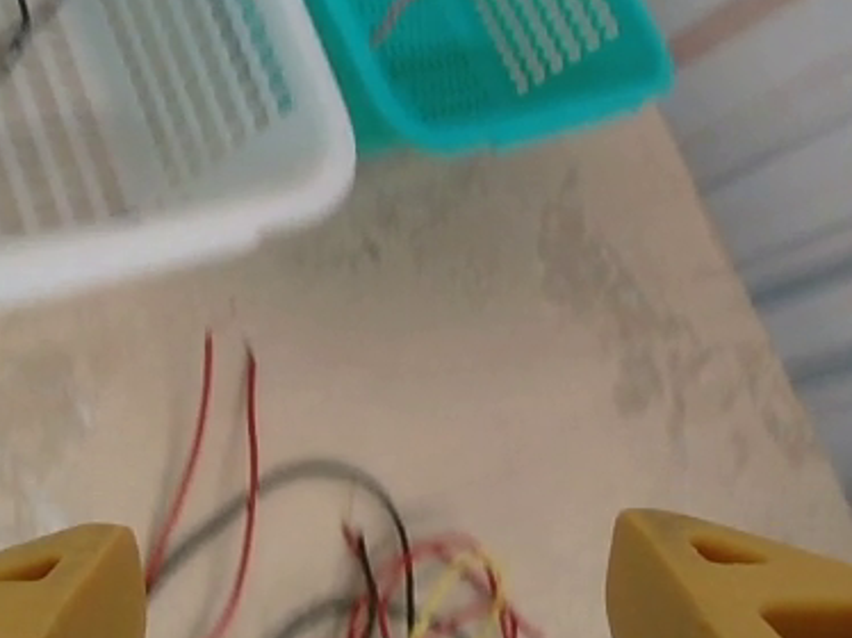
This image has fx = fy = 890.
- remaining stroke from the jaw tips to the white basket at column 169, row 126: 11.9 inches
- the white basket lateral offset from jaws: left by 3.4 inches
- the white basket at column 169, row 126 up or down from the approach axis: down
